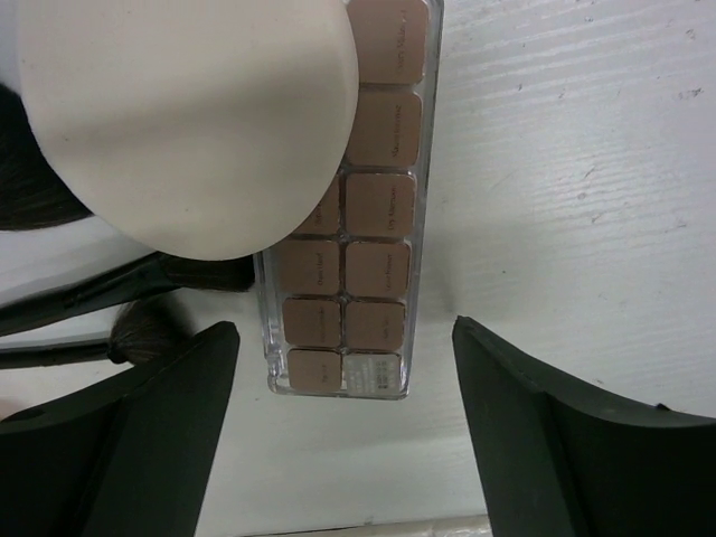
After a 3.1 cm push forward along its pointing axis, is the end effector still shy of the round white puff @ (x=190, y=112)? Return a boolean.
False

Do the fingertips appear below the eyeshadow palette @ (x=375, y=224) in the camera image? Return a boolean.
True

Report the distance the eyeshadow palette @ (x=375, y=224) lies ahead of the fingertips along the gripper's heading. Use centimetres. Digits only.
1.0

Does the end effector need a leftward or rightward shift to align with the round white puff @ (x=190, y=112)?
left

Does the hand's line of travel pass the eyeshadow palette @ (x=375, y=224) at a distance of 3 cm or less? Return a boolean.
False

